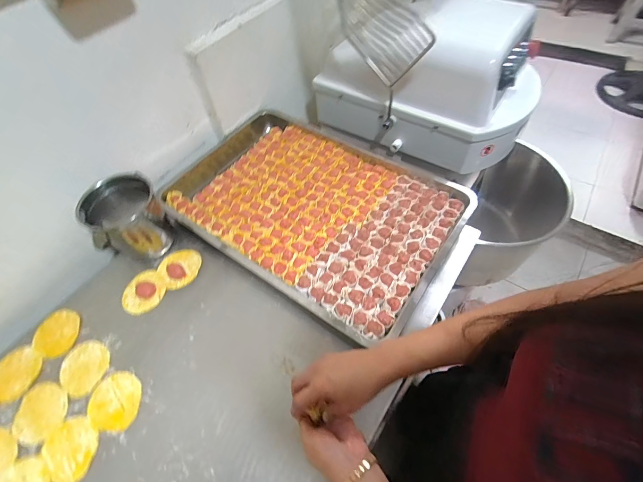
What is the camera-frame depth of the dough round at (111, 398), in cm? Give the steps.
Opposite edges: (116, 371), (116, 433)
Physical size parallel to the image plane ≈ 9.9 cm
Size in pixels = 433 - 371 = 62 px
Focal length ≈ 320 px
Depth = focal length × physical size / size in pixels = 320 × 9.9 / 62 = 51.1 cm
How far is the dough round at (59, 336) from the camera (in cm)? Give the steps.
Opposite edges: (78, 313), (39, 352)
Physical size parallel to the image plane ≈ 10.1 cm
Size in pixels = √((78 - 39)² + (352 - 313)²) = 55 px
Depth = focal length × physical size / size in pixels = 320 × 10.1 / 55 = 58.8 cm
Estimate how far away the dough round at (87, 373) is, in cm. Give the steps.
Opposite edges: (103, 343), (65, 391)
Physical size parallel to the image plane ≈ 10.4 cm
Size in pixels = √((103 - 65)² + (391 - 343)²) = 61 px
Depth = focal length × physical size / size in pixels = 320 × 10.4 / 61 = 54.6 cm
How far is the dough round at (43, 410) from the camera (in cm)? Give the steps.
Opposite edges: (14, 436), (63, 390)
Physical size parallel to the image plane ≈ 10.8 cm
Size in pixels = √((63 - 14)² + (436 - 390)²) = 67 px
Depth = focal length × physical size / size in pixels = 320 × 10.8 / 67 = 51.6 cm
